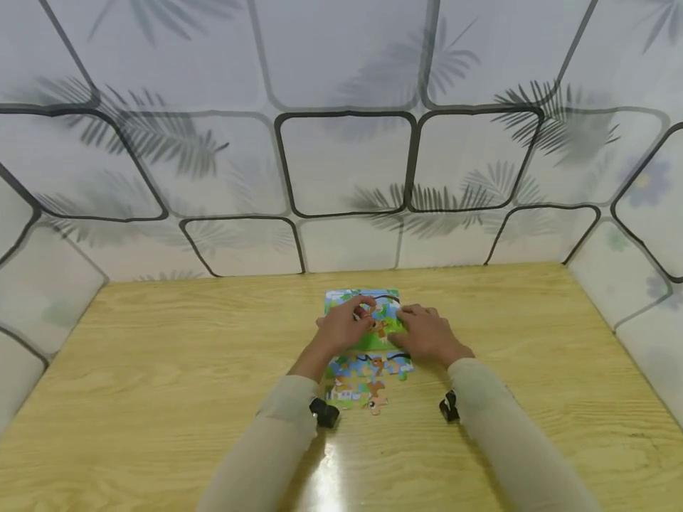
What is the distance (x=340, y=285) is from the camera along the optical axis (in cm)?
70.8

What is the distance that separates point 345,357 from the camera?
1.940 feet

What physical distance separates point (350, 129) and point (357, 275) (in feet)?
1.162

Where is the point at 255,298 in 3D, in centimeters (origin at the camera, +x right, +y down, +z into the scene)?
(-16.7, 9.3, 69.7)

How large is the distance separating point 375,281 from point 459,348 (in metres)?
0.258

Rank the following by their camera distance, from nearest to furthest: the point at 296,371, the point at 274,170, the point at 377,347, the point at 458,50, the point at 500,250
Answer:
the point at 458,50
the point at 296,371
the point at 274,170
the point at 377,347
the point at 500,250

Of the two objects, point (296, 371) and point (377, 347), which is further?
point (377, 347)

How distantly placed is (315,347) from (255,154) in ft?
1.033

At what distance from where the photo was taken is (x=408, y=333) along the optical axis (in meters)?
0.557

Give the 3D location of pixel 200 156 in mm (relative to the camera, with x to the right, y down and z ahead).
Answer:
(-194, -154, 502)

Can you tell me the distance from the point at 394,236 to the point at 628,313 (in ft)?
1.459

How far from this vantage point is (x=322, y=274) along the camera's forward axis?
74.0 centimetres

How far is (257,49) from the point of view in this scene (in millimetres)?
392

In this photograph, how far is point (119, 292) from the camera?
2.378 ft

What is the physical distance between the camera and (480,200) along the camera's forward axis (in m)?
0.579

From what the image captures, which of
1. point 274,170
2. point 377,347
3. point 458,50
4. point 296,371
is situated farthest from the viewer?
point 377,347

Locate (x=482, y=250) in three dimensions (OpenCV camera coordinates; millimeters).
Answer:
(295, -13, 687)

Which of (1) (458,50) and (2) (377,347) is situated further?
(2) (377,347)

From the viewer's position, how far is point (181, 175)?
1.724ft

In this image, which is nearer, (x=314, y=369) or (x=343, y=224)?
(x=314, y=369)

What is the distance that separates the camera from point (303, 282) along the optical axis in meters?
0.721

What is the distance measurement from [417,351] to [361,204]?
0.282 metres

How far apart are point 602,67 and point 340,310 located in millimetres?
533
